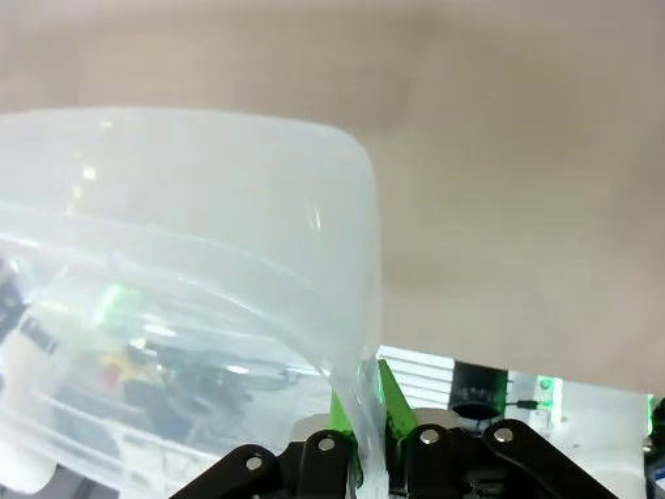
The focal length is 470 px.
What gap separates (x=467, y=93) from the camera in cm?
27.3

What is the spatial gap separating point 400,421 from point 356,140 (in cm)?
23.4

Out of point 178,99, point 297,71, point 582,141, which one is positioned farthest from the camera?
point 178,99

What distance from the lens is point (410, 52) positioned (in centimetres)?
26.8

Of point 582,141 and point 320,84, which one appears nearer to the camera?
point 582,141

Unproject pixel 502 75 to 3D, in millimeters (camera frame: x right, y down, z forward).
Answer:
(100, -106, 259)

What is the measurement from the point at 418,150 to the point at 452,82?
5.4 centimetres

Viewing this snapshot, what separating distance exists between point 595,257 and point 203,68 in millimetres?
315

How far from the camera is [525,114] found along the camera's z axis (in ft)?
0.883

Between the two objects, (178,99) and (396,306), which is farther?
(396,306)

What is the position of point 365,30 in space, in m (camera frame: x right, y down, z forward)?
(0.018, -0.133, 0.267)

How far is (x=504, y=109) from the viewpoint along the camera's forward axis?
272 millimetres

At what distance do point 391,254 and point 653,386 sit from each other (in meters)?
0.294

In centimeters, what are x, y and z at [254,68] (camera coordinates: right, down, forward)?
(-5.4, -12.3, 30.3)

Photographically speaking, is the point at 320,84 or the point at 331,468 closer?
the point at 331,468

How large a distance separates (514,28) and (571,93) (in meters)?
0.053

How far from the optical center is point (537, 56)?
0.802ft

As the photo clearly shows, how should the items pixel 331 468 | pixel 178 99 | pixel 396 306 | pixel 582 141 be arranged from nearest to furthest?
pixel 331 468 → pixel 582 141 → pixel 178 99 → pixel 396 306

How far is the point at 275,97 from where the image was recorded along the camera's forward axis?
313 millimetres

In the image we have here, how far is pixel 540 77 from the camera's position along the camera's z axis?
0.824 feet

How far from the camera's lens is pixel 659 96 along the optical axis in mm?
229

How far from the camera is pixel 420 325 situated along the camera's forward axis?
41.2cm

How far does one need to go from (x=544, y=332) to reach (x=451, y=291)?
9.2cm
